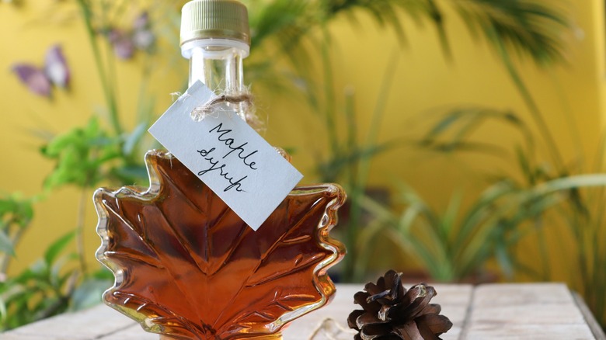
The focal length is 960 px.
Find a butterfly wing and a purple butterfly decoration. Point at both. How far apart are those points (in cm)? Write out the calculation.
Butterfly wing: pixel (57, 67), depth ≈ 113.3 cm
Purple butterfly decoration: pixel (46, 73), depth ≈ 113.4 cm
Difference in the image plane ≈ 1.5 cm
Depth difference = 113.4 − 113.3 = 0.1 cm
Total distance = √(difference in the image plane² + depth difference²) = √(1.5² + 0.1²) = 1.5 cm
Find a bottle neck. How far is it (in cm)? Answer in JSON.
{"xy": [217, 66], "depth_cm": 44.3}
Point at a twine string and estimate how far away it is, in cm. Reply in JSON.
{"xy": [229, 100], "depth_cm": 42.5}
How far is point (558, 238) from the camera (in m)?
1.046
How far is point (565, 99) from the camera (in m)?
1.049
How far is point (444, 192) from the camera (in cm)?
109.1
